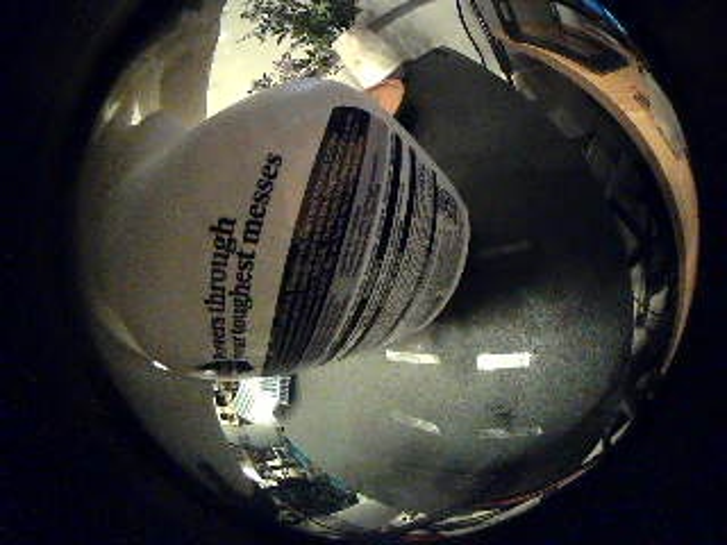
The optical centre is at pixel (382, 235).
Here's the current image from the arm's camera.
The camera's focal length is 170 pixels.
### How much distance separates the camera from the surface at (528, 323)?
8.1 cm from the camera.

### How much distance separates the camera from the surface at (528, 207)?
10.4 cm from the camera.

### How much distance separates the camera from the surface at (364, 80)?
27.8 cm from the camera.

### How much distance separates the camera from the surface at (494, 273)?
10.6 cm from the camera.

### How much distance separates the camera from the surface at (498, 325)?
9.2 cm from the camera.

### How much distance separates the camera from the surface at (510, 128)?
12.9 cm from the camera.

